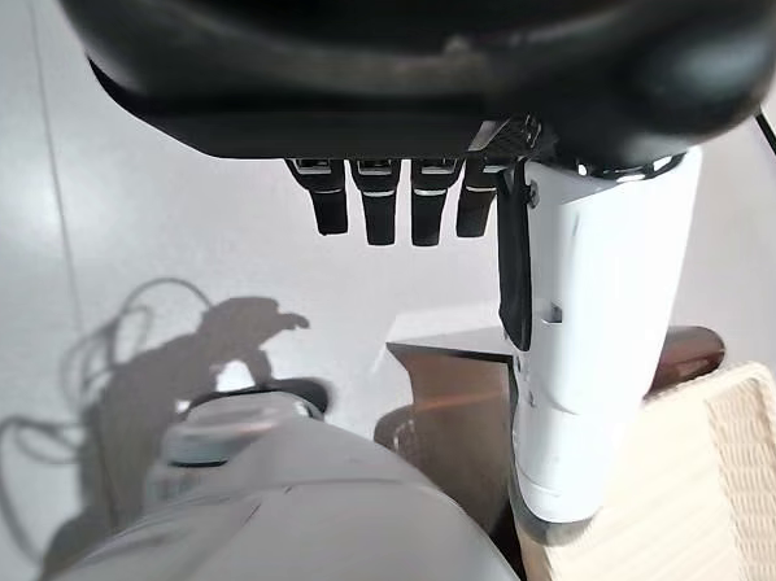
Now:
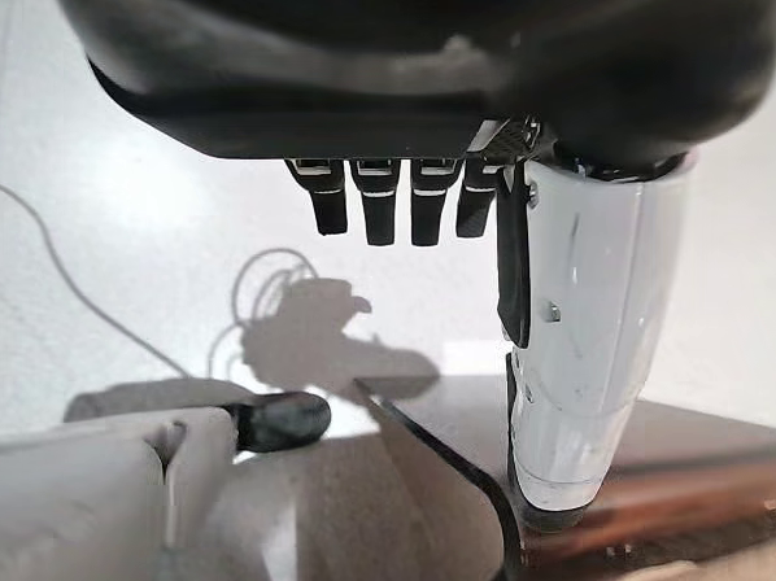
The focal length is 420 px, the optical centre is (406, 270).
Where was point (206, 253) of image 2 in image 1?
[288, 239]
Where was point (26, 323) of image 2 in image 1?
[160, 310]
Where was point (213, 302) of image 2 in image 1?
[301, 278]
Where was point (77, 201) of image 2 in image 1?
[176, 206]
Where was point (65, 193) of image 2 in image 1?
[165, 200]
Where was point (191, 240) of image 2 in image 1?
[274, 230]
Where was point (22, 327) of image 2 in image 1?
[157, 313]
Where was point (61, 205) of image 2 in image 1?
[164, 210]
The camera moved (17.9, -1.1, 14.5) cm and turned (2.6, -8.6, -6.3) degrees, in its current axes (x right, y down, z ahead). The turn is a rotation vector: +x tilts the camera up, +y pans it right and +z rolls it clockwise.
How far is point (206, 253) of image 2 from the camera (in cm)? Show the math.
In image 1: (288, 239)
Lens distortion: small
With the camera's turn undone = (288, 239) rotated by (-2.6, 8.6, 6.3) degrees = (357, 250)
Parallax in x = 357 - 206 = 151 px
Pixels from centre = 357 - 406 = -49 px
Depth = (focal length · move right - pixels from centre · move ahead) / parallax = (420 · 17.9 - (-49) · 14.5) / 151 = (7518 - (-710.5)) / 151 = 8228.5 / 151 = 54.5 cm
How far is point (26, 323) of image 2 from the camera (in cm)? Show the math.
In image 1: (160, 310)
Lens distortion: small
With the camera's turn undone = (160, 310) rotated by (-2.6, 8.6, 6.3) degrees = (234, 304)
Parallax in x = 234 - 26 = 208 px
Pixels from centre = 234 - 406 = -172 px
Depth = (focal length · move right - pixels from centre · move ahead) / parallax = (420 · 17.9 - (-172) · 14.5) / 208 = (7518 - (-2494)) / 208 = 10012 / 208 = 48.1 cm
